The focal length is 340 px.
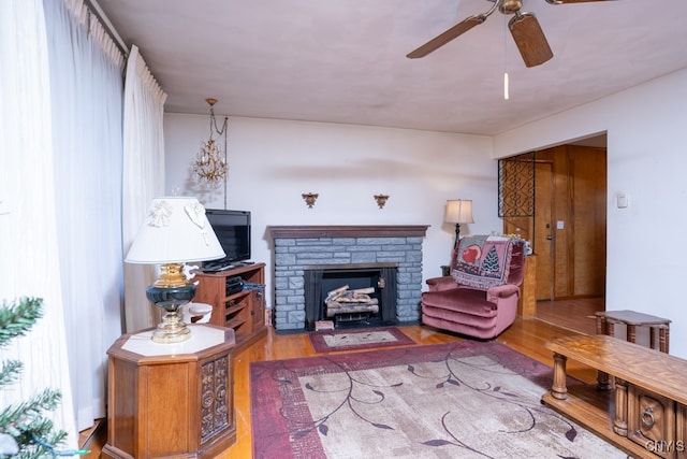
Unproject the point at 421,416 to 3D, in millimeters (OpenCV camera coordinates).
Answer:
(492, 1180, 2154)

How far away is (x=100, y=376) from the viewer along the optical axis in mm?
2035

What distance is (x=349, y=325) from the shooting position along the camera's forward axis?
13.4ft

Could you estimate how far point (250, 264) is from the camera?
12.1 feet

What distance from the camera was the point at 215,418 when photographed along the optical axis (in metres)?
1.82

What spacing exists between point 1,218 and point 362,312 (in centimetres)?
352

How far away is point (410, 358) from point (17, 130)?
117 inches

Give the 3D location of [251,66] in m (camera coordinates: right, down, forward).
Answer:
(-0.73, -1.30, 2.71)

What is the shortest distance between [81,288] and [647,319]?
4077 millimetres

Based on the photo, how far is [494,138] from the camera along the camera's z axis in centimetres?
493

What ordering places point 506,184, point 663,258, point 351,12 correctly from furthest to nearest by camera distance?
point 506,184
point 663,258
point 351,12

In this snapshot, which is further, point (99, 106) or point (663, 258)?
point (663, 258)

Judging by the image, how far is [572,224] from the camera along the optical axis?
5.34 meters

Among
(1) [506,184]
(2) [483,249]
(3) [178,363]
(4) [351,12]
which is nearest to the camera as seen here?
(3) [178,363]

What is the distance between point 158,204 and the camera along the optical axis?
173 cm

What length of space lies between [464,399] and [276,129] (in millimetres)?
3414

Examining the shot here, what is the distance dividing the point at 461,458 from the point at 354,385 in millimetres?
956

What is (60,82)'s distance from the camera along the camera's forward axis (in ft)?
5.54

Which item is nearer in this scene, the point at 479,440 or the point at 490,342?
the point at 479,440

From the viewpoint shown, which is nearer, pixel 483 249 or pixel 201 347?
pixel 201 347

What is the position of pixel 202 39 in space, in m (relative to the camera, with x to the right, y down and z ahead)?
(-0.96, -1.29, 2.31)

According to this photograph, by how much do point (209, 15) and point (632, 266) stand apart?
3.99 meters

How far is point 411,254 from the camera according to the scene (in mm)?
4258
